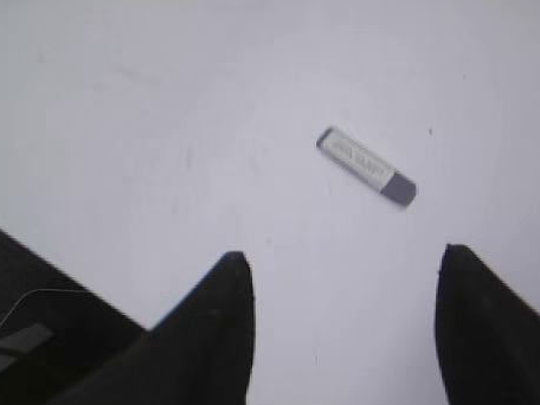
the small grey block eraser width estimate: 1.7 cm
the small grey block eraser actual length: 6.6 cm
